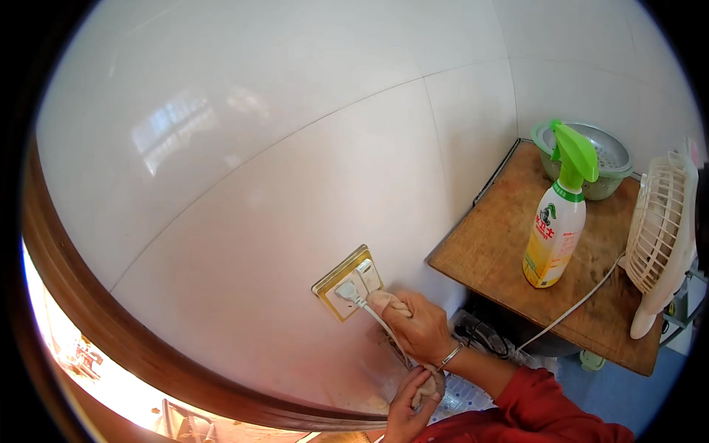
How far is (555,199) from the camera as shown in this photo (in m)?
0.199

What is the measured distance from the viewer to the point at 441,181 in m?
0.361

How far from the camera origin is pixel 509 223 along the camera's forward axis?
390mm

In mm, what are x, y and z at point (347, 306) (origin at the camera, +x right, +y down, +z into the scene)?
(-27, 109, 275)

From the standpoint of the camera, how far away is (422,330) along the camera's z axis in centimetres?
27.8

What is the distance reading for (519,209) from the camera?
1.341 ft

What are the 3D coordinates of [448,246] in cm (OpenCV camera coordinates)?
(14.5, 4.7, 39.3)

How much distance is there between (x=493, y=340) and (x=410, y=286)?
1.343 feet

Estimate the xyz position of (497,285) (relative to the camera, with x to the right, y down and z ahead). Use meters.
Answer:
(0.201, 0.101, 0.301)

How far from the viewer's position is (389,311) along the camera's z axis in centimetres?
29.4

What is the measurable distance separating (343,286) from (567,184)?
0.954 ft

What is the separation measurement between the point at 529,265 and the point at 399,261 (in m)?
0.211

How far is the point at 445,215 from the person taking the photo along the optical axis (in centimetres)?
40.1

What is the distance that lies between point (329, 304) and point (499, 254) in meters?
0.292

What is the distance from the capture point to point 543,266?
24.1 centimetres

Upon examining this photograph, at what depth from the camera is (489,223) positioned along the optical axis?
0.406 m
